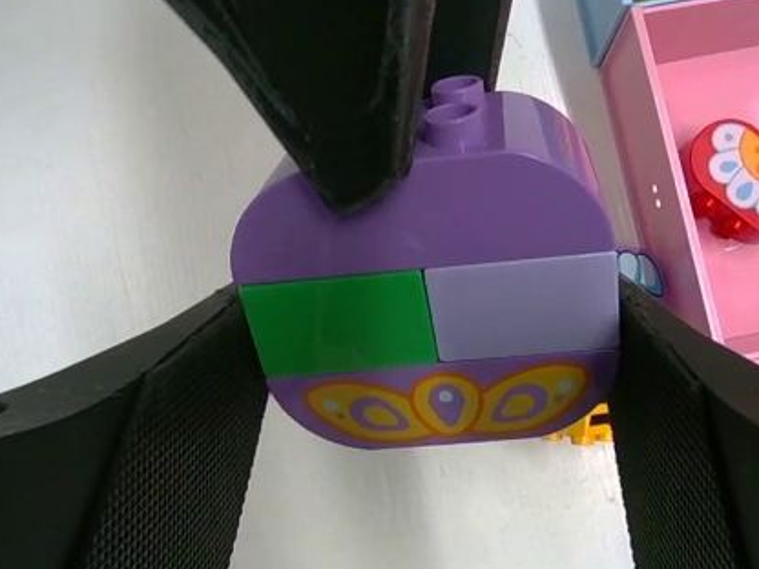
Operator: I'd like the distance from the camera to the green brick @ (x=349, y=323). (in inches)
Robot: The green brick @ (x=349, y=323) appears at a camera distance of 4.7 inches.
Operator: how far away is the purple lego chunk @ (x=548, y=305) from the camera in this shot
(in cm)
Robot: The distance from the camera to the purple lego chunk @ (x=548, y=305) is 11.8 centimetres.
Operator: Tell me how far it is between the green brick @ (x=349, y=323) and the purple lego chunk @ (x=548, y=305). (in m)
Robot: Taking depth into account, the green brick @ (x=349, y=323) and the purple lego chunk @ (x=548, y=305) are 0.033 metres apart.
